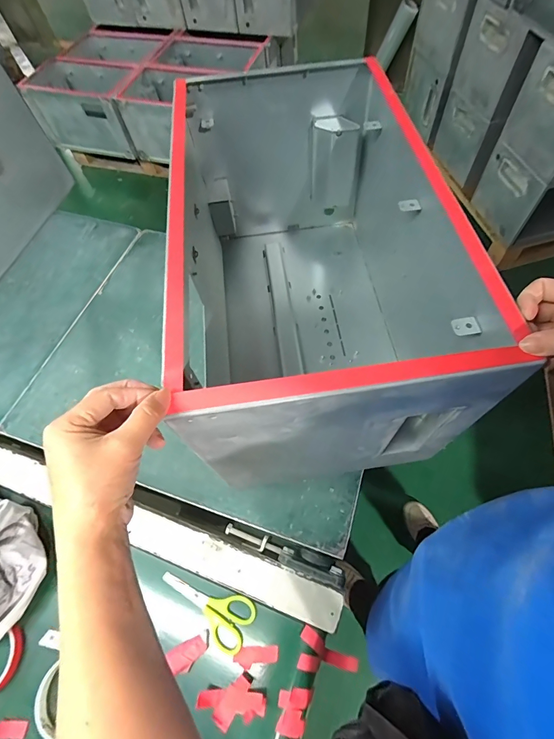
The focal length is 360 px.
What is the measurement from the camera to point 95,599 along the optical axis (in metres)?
0.21

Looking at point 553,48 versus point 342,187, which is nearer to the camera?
point 342,187

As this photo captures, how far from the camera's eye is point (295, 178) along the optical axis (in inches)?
27.09

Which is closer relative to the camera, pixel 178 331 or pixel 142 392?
pixel 142 392

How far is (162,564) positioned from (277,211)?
0.67 meters

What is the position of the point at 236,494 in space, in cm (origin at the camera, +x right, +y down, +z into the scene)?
(-5.9, 18.4, 54.9)

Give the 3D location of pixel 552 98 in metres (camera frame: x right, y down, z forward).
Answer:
(0.936, -0.922, 1.146)

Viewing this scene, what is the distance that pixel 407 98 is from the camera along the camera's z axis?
1.81 metres

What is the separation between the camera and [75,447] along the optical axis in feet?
0.74

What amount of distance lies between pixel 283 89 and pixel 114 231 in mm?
493

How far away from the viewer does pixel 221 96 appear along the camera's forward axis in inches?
21.48

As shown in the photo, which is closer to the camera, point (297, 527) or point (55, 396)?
point (297, 527)

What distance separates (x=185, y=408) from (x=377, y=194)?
0.60m

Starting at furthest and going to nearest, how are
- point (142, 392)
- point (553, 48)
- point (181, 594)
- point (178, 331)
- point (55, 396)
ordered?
point (553, 48)
point (55, 396)
point (181, 594)
point (178, 331)
point (142, 392)

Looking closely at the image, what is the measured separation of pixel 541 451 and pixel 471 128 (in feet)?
4.49

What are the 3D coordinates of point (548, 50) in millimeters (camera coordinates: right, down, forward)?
(867, -1018, 1068)

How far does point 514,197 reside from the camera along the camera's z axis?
52.62 inches

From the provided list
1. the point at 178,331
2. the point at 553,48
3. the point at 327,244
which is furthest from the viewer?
the point at 553,48

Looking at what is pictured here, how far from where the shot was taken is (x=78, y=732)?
0.610 ft

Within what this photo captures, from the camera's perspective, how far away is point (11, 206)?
78.8 centimetres

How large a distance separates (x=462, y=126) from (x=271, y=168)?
1.41m

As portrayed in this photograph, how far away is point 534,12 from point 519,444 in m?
1.47

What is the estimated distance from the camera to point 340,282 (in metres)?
0.71
